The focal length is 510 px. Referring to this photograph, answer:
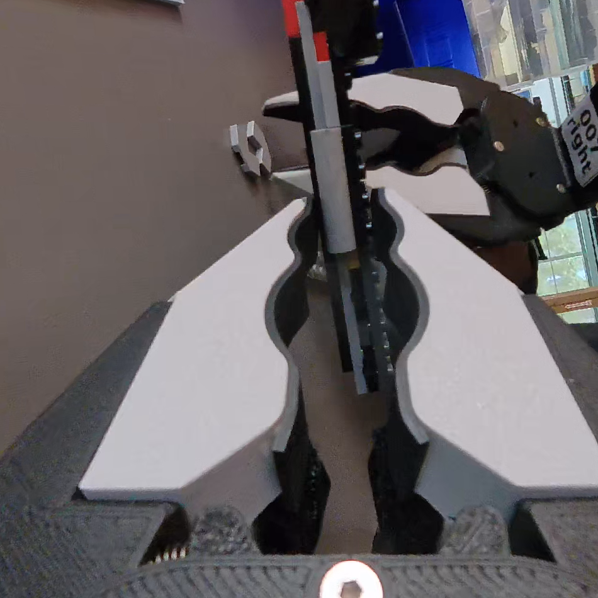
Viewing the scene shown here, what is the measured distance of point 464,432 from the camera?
7.0cm

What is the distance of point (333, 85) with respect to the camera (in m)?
0.123

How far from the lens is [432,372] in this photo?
3.12 inches

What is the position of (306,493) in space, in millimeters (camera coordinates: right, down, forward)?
(5, 70, 194)

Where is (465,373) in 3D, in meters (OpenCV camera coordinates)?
(0.027, 0.011, 0.079)

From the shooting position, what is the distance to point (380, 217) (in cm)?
12.5

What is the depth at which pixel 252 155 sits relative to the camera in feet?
0.664

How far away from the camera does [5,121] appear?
0.103 m

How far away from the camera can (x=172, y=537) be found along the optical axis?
0.219ft

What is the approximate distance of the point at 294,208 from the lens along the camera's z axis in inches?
4.84

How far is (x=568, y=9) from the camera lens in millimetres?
1463

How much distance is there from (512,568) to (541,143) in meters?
0.252

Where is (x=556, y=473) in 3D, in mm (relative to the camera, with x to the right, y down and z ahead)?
(34, 22, 64)
